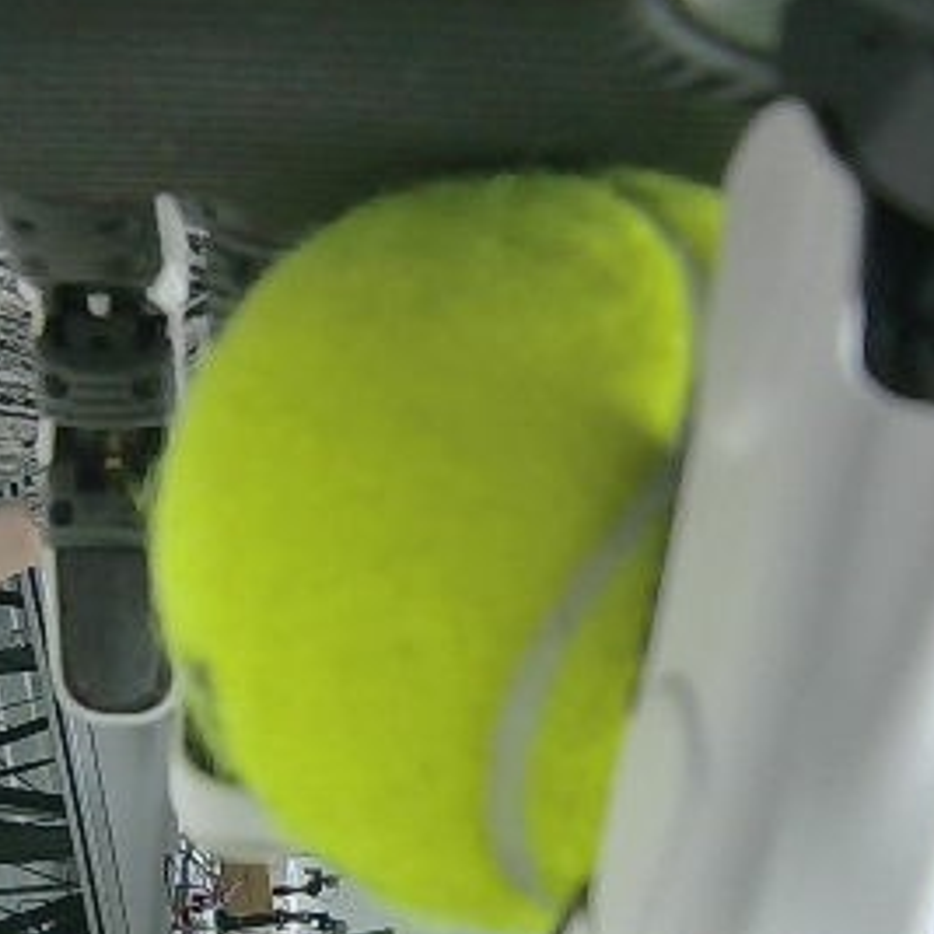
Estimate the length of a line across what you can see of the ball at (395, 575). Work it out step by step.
Real size ≈ 4.7 cm
Edges: (333, 864), (482, 180)
Apparent size = √((482 - 333)² + (864 - 180)²) = 700 px
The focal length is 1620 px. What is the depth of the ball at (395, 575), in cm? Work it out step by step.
Distance = focal length × real size / apparent size = 1620 × 4.7 / 700 = 10.9 cm
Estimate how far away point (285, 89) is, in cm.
9.0
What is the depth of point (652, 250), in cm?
9.8
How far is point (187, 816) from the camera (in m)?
0.13
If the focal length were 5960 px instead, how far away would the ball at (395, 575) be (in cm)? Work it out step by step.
Distance = focal length × real size / apparent size = 5960 × 4.7 / 700 = 40.0 cm
